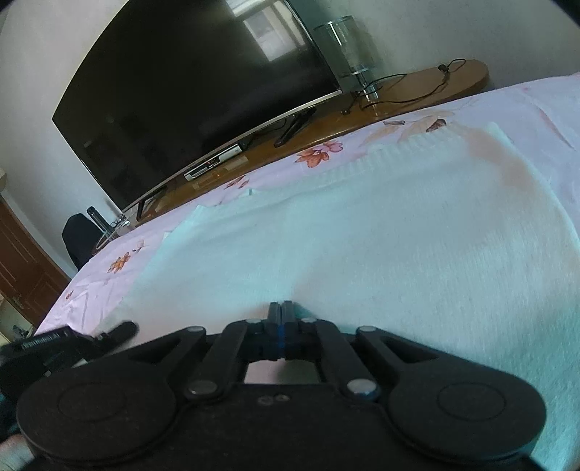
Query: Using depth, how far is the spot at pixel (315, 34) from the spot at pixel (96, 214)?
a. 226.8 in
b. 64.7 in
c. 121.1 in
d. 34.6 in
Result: b
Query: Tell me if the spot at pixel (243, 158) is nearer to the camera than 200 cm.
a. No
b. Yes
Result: b
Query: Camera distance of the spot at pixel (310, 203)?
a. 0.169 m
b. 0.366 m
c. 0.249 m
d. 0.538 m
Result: c
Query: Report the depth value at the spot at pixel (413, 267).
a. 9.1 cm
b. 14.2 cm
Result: b
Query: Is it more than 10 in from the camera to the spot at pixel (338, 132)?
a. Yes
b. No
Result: a
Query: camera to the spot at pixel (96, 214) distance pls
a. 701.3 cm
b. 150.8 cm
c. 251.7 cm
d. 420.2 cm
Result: b
